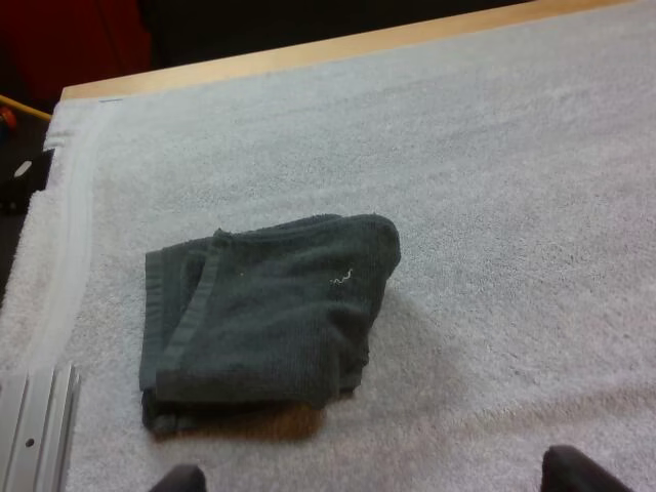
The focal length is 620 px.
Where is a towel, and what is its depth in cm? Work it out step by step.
Pixel: (260, 317)
Edges: (143, 339), (379, 306)
Apparent span = sqrt((379 - 143)**2 + (339 - 306)**2) = 238 px
True span ~ 17.2 cm
Distance from the camera = focal length * true span / apparent span = 620 * 17.2 / 238 = 44.8 cm
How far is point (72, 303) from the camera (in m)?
0.498
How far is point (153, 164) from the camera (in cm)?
60.1
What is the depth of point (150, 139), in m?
0.628
